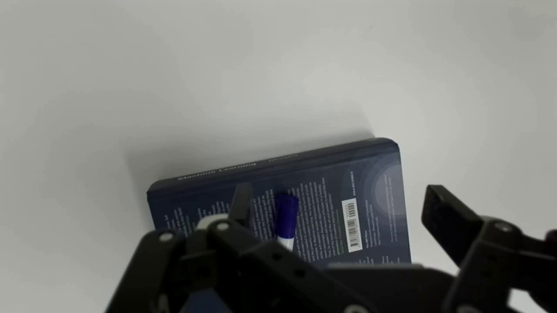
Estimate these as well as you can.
<question>distance from the spot at pixel <252, 187> to the spot at pixel <311, 116> (inches)? Format: JSON</question>
<answer>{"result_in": 3.9}</answer>
<question>The spot at pixel <21, 113> is how far from the camera (inches)? Format: JSON</question>
<answer>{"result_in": 11.6}</answer>
<question>Taking depth into account, what's the distance between the spot at pixel <271, 194> and the spot at pixel <21, 113> (inches)? Format: JSON</question>
<answer>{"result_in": 9.5}</answer>
<question>What's nearer the camera in this picture, the spot at pixel <368, 124> or the spot at pixel <218, 185>? Format: JSON</question>
<answer>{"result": "spot at pixel <218, 185>"}</answer>
<question>What is the distance between the camera and the spot at pixel <271, 194> (inches)? Format: JSON</question>
<answer>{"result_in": 11.5}</answer>
<question>From where this photo was taken, how far away is the spot at pixel <311, 116> (inches)? Format: JSON</question>
<answer>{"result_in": 13.1}</answer>
<question>Tell me the distance between the camera and the spot at pixel <115, 131>. Measure in inches. Format: JSON</question>
<answer>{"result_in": 12.1}</answer>
